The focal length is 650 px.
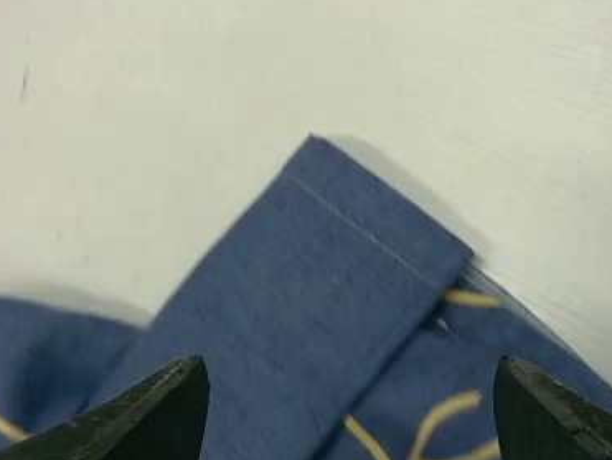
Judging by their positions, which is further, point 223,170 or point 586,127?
point 223,170

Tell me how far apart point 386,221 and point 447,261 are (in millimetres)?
30

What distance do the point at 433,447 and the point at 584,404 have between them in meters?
0.126

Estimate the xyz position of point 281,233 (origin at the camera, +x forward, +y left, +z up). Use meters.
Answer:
(0.265, 0.010, -0.002)

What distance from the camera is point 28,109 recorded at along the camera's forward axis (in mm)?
339

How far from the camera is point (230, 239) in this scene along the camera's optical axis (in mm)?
270

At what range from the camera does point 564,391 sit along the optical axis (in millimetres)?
111

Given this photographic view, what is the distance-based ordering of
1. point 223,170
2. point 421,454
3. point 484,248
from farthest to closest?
point 223,170 > point 484,248 > point 421,454

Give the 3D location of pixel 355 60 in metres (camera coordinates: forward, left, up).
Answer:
(0.279, -0.021, 0.071)

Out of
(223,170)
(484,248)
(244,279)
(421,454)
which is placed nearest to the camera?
(421,454)

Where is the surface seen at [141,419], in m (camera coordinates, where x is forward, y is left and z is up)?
(0.104, 0.026, -0.030)

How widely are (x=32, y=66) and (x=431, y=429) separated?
0.267 meters

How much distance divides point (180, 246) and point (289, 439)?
10.2 cm

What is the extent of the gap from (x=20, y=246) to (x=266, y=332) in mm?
146

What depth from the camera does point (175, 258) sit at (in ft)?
0.950

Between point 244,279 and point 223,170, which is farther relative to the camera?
point 223,170

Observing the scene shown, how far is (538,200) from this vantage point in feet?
0.785

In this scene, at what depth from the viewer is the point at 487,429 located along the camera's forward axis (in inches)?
8.54

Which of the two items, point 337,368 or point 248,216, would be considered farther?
point 248,216

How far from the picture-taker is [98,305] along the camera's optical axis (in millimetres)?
300

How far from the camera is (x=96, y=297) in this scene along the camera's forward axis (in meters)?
0.301

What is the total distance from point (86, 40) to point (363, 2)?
0.467 ft

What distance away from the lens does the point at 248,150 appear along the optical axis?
28.7cm
